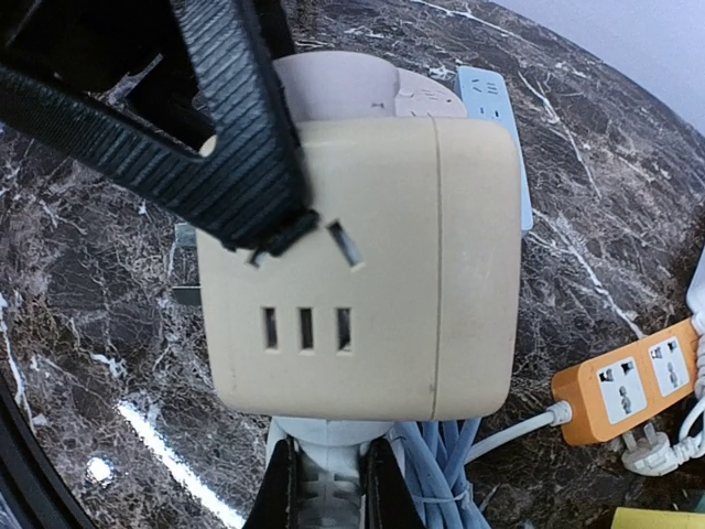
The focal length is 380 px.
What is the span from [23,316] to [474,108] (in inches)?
15.27

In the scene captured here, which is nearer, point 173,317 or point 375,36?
point 173,317

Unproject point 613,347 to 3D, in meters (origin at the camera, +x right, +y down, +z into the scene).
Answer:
(0.187, 0.057, 0.211)

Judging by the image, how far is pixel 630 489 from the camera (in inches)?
6.57

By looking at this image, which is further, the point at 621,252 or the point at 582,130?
the point at 582,130

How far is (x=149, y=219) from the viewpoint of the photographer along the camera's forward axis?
252 mm

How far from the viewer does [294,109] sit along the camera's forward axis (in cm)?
6.6

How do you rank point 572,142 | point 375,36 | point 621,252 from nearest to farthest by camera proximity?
point 621,252 → point 572,142 → point 375,36

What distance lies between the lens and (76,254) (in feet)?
0.784

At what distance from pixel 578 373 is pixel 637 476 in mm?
104

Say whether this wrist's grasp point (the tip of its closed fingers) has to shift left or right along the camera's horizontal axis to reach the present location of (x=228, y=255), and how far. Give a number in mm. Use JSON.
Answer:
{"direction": "left", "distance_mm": 20}

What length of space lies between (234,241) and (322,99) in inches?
1.25

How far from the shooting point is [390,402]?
2.44 inches

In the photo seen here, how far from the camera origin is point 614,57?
0.385 m

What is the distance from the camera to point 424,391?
0.061m

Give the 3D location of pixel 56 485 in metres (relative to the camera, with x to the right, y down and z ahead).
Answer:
(-0.183, 0.141, 0.165)

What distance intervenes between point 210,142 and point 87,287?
23.9 centimetres

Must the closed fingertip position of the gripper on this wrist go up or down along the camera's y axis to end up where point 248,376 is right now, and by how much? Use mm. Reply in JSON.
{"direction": "up", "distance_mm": 32}

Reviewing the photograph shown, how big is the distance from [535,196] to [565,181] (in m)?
0.041

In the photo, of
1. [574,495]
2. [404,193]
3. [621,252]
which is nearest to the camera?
[404,193]

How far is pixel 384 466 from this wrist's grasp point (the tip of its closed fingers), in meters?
0.022

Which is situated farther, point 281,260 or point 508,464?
point 508,464

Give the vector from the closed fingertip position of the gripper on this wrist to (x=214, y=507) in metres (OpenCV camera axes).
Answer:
(-0.071, 0.081, 0.077)

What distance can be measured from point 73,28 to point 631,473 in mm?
344

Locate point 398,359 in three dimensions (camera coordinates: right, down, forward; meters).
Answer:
(0.009, 0.016, 0.061)

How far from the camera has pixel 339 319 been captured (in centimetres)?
6.2

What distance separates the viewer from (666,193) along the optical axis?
0.276 meters
